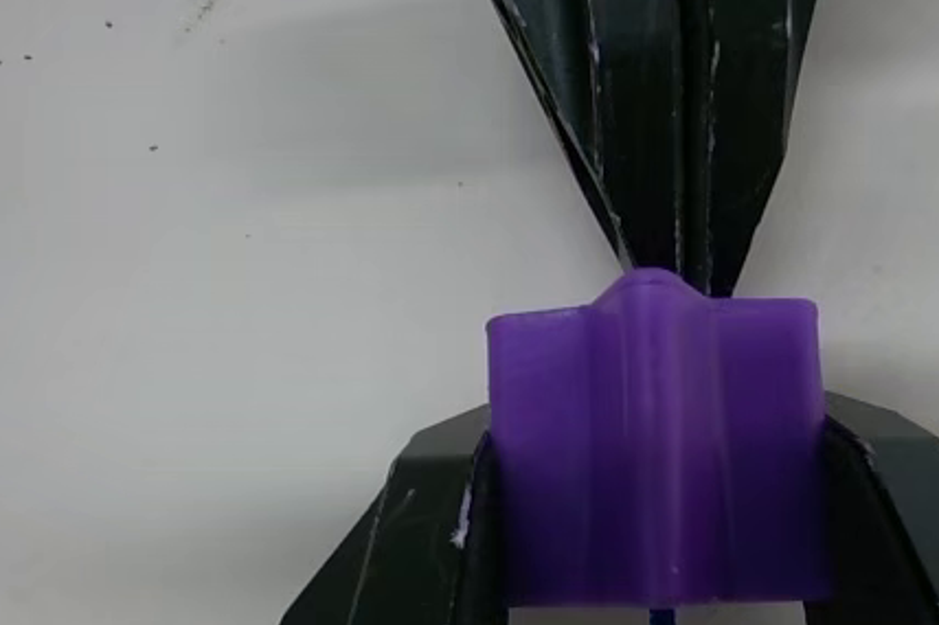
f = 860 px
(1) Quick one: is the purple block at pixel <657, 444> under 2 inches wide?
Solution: yes
